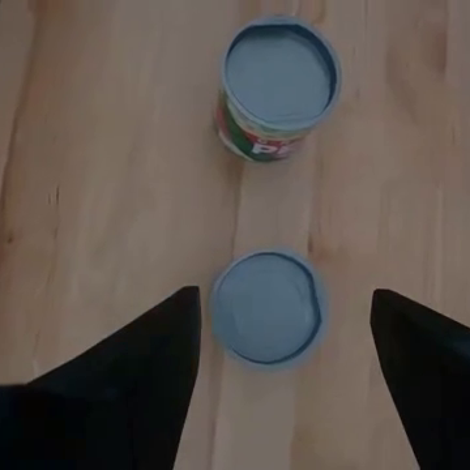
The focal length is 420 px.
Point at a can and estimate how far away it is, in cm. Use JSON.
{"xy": [281, 67], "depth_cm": 22.6}
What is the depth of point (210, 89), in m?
0.27
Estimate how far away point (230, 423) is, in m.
0.25
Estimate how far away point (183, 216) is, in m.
0.26
